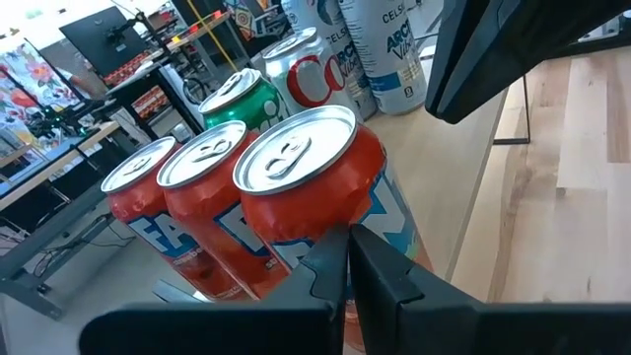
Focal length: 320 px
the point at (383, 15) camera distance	0.28 m.
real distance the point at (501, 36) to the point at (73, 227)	3.12 m.
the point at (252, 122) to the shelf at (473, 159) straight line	0.17 m.
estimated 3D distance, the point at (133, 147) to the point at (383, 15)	2.76 m.
